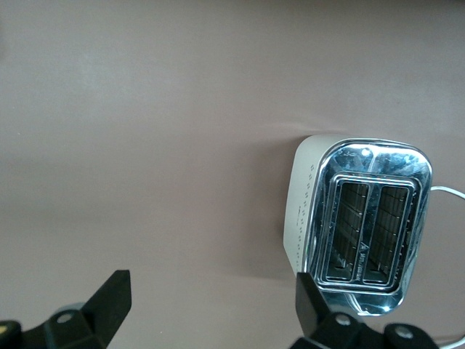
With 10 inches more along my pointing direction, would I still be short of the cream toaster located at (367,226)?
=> No
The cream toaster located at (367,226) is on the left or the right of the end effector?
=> Right!
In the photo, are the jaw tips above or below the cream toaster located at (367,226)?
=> Below
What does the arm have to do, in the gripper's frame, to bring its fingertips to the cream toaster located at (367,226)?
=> Right 7.5 inches, down 1.3 inches and forward 8.0 inches
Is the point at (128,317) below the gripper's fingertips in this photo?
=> Yes
